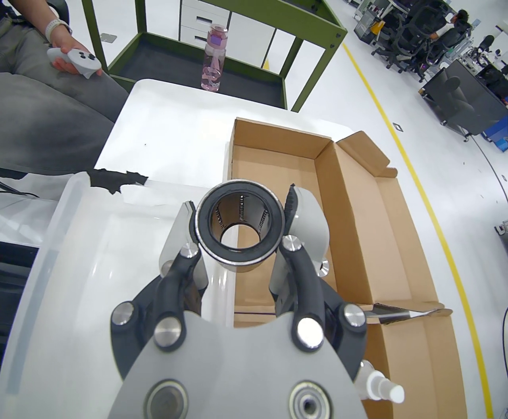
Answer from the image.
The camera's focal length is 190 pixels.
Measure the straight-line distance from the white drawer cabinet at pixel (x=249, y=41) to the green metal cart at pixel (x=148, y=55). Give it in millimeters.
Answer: Approximately 1102 mm
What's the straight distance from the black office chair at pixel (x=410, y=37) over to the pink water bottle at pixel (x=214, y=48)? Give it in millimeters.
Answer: Approximately 4015 mm
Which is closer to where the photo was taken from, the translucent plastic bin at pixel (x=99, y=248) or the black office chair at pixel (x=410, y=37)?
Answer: The translucent plastic bin
